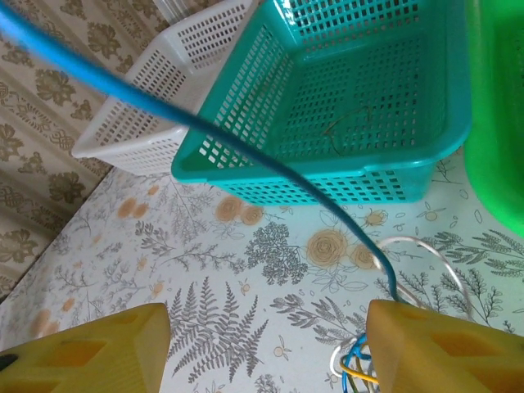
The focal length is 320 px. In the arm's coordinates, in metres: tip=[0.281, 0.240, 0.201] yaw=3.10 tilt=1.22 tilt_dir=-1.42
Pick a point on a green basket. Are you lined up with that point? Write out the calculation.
Green basket: pixel (494, 151)
Where the gripper would land, going straight down: below the picture
Offset right in the picture: about 0.109 m
Offset up in the picture: about 0.109 m
Picture right, in the arm's axes = (cos(yaw), sin(yaw)) = (cos(3.10), sin(3.10)) = (-0.999, 0.042)
Picture up, in the arm's axes = (-sin(yaw), cos(yaw)) = (-0.042, -0.999)
Move = offset right * picture right + offset up * picture up = 0.109 * (-0.999, 0.042) + 0.109 * (-0.042, -0.999) = (-0.113, -0.104) m
Goal = tip + move = (0.281, 0.240) + (-0.113, -0.104) = (0.168, 0.136) m
Distance to move = sqrt((-0.113)^2 + (-0.104)^2) = 0.154 m
Lined up (within 0.02 m)? 0.154 >= 0.02, so no
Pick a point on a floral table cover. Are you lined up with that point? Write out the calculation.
Floral table cover: pixel (264, 288)
Where the gripper would land, going straight down: below the picture
Offset right in the picture: about -0.094 m
Offset up in the picture: about 0.109 m
Picture right, in the arm's axes = (cos(yaw), sin(yaw)) = (cos(3.10), sin(3.10)) = (-0.999, 0.042)
Picture up, in the arm's axes = (-sin(yaw), cos(yaw)) = (-0.042, -0.999)
Move = offset right * picture right + offset up * picture up = -0.094 * (-0.999, 0.042) + 0.109 * (-0.042, -0.999) = (0.089, -0.113) m
Goal = tip + move = (0.281, 0.240) + (0.089, -0.113) = (0.370, 0.127) m
Distance to move = sqrt(0.089^2 + (-0.113)^2) = 0.144 m
Lined up (within 0.02 m)? 0.144 >= 0.02, so no
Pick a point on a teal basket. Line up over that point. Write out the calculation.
Teal basket: pixel (350, 90)
Where the gripper would land, going straight down: below the picture
Offset right in the picture: about 0.044 m
Offset up in the picture: about 0.353 m
Picture right, in the arm's axes = (cos(yaw), sin(yaw)) = (cos(3.10), sin(3.10)) = (-0.999, 0.042)
Picture up, in the arm's axes = (-sin(yaw), cos(yaw)) = (-0.042, -0.999)
Move = offset right * picture right + offset up * picture up = 0.044 * (-0.999, 0.042) + 0.353 * (-0.042, -0.999) = (-0.059, -0.351) m
Goal = tip + move = (0.281, 0.240) + (-0.059, -0.351) = (0.222, -0.111) m
Distance to move = sqrt((-0.059)^2 + (-0.351)^2) = 0.356 m
Lined up already (within 0.02 m)? 0.356 >= 0.02, so no
